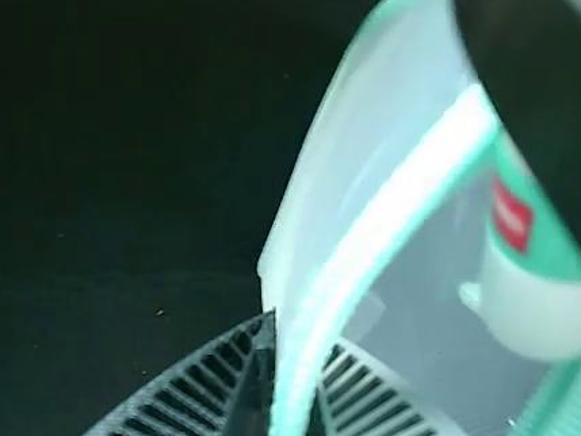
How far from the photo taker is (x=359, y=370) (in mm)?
103

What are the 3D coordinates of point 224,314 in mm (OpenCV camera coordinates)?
(-29, 42, 266)

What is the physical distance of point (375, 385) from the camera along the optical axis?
3.94 inches

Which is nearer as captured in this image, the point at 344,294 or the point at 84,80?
the point at 344,294

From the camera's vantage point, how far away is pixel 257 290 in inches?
10.44

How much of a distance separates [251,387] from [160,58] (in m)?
0.197

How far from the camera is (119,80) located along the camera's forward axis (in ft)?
0.901

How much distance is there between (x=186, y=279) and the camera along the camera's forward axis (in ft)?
0.880

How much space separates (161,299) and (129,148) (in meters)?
0.067

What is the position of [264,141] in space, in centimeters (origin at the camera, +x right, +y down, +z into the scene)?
(-1.1, -3.3, 26.7)

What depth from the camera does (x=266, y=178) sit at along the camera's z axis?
0.266 m

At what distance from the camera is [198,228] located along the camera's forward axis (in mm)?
269

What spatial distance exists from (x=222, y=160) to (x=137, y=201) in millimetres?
41

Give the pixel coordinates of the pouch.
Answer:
[397, 206]

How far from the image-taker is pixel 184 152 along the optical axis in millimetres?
271

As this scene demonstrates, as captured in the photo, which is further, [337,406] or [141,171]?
[141,171]
